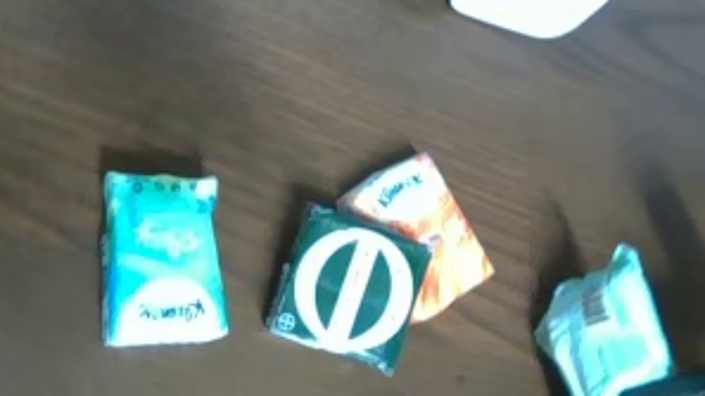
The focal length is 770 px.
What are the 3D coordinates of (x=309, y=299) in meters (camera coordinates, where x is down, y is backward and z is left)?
(0.047, -0.355, 0.021)

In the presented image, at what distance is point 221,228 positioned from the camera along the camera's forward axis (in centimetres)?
37.5

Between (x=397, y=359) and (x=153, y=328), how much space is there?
11.8 cm

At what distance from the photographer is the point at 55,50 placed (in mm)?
356

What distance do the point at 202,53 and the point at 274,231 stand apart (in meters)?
0.099

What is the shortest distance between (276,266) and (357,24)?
0.152 metres

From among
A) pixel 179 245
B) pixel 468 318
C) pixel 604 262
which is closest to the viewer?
pixel 179 245

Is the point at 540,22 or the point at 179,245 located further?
the point at 540,22

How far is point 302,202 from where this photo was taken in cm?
40.1

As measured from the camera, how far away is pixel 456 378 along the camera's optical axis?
16.50 inches

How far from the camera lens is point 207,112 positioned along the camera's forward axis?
387mm

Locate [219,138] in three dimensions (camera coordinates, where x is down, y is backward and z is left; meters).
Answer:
(-0.030, -0.387, 0.068)

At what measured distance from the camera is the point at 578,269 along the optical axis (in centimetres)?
47.9

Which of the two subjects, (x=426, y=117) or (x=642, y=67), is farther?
(x=642, y=67)

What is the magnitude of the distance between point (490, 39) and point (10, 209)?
0.304m

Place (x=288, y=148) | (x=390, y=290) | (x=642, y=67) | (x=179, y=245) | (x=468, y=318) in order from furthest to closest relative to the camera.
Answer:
(x=642, y=67), (x=468, y=318), (x=288, y=148), (x=390, y=290), (x=179, y=245)

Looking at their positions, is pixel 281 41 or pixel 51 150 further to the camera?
pixel 281 41

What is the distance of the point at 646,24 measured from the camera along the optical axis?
0.565 m

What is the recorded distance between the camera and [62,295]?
1.080 feet

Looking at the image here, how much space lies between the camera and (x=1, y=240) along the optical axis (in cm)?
32.2

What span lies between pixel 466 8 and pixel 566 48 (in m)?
0.081

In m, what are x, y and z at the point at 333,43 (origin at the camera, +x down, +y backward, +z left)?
(-0.085, -0.436, 0.012)

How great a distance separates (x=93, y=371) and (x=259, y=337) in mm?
82
